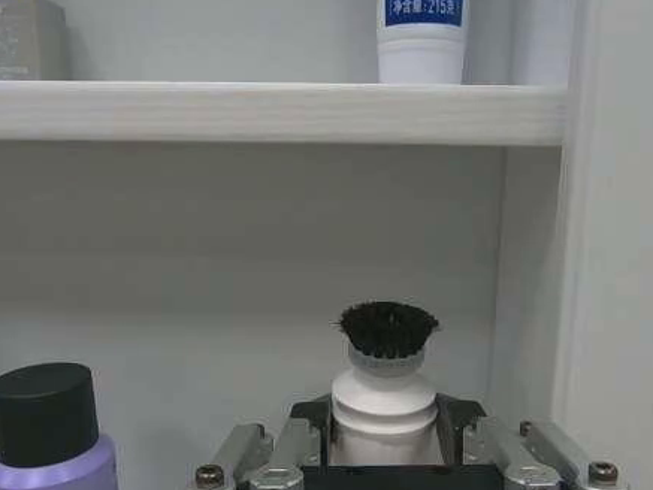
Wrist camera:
The straight-line distance between the white bottle at pixel (384, 407) and pixel (199, 239) is 12.9 centimeters.
Pixel (553, 48) and pixel (183, 76) sit about 15.5 centimeters from each other.
The actual distance between pixel (580, 21) and pixel (298, 380) is close to 20.0 centimeters.
The distance between the lens and pixel (546, 395) is 17.6 centimeters.
Measured in 3D, the distance from pixel (196, 64) to pixel (546, 395) is 19.5 centimeters.
